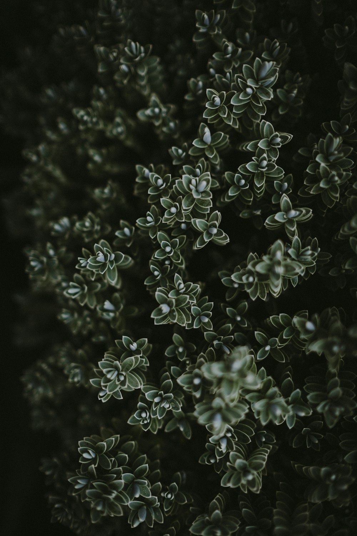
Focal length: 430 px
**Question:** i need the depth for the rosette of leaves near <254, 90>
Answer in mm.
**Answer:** about 198 mm

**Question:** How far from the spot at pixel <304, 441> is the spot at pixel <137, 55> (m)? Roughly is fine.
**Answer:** about 0.21 m

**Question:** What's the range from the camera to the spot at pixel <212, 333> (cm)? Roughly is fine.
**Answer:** about 20 cm

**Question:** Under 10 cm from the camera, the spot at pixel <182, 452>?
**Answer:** no

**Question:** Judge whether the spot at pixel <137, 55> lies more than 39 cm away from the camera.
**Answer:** no

